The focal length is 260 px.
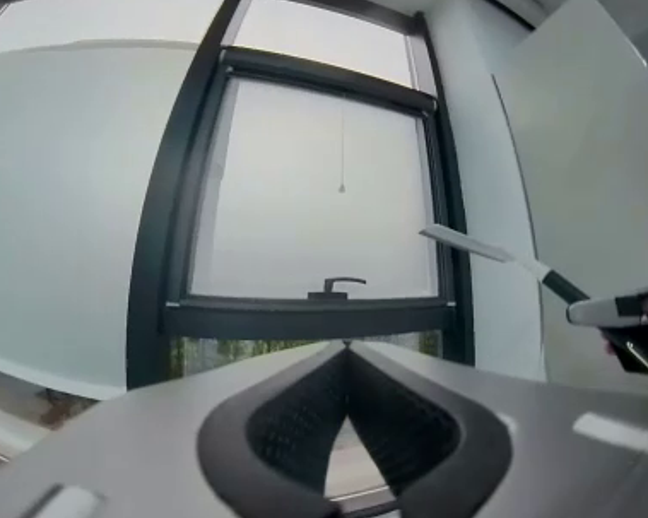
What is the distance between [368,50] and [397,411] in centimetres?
135.2

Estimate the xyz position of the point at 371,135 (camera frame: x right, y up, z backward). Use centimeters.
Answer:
(17.6, 46.2, -89.0)

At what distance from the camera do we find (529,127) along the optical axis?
1.771ft

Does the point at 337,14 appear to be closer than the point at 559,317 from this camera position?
No

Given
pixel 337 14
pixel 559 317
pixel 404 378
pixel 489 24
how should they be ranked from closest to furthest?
1. pixel 404 378
2. pixel 559 317
3. pixel 489 24
4. pixel 337 14

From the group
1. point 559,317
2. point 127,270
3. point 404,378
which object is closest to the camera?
point 404,378

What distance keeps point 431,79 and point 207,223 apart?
1.06 metres

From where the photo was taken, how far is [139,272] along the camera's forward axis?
54.4 centimetres

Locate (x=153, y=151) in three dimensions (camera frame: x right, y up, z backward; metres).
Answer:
(-0.529, 0.311, -0.679)

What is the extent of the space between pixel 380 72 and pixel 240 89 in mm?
615

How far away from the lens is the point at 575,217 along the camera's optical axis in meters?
0.44

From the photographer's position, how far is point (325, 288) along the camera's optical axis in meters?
0.74

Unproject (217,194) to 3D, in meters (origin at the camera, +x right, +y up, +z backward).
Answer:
(-0.313, 0.184, -0.722)

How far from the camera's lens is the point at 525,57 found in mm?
496

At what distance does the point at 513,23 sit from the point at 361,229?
1.59 metres

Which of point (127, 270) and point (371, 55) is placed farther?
point (371, 55)

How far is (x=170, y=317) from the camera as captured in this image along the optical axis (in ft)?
1.94

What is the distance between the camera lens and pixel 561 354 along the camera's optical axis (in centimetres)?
46.5

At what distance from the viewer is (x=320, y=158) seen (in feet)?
2.70

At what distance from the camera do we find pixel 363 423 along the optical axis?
10.1cm

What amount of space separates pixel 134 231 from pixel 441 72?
4.273 ft

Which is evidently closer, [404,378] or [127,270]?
[404,378]

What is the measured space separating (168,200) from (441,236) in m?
0.61
